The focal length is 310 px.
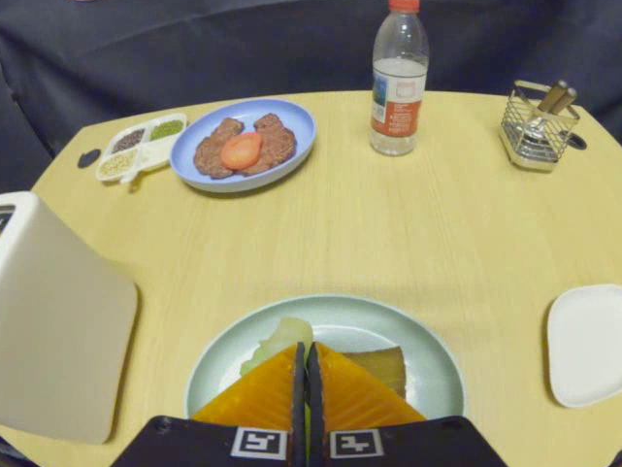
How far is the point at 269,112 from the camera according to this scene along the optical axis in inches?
17.87

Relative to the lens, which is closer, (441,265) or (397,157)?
(441,265)

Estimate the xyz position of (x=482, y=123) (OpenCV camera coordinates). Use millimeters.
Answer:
(284, -202, 428)

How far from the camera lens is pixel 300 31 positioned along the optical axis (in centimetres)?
50.3

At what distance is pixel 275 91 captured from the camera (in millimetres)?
621

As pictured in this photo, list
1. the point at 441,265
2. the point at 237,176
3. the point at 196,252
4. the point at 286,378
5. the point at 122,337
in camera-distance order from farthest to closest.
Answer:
the point at 237,176 > the point at 196,252 > the point at 441,265 > the point at 122,337 > the point at 286,378

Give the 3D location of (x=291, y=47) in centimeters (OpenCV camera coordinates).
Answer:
(-4.1, -43.7, 53.3)

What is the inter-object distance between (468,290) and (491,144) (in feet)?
0.924

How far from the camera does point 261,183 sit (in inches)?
13.76

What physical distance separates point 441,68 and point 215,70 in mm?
500

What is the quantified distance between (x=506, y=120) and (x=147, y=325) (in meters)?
0.540

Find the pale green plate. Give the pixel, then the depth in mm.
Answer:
(435,370), 199 mm

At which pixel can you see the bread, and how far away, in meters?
(383, 366), 0.202 meters

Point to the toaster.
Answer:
(47, 321)

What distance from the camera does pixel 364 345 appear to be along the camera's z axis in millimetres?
225

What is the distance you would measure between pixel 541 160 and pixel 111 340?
54.6cm

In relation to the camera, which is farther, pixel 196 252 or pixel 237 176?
pixel 237 176

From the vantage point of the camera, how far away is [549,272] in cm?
25.5

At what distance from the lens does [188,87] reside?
0.597 m

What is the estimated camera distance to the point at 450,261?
0.281 meters
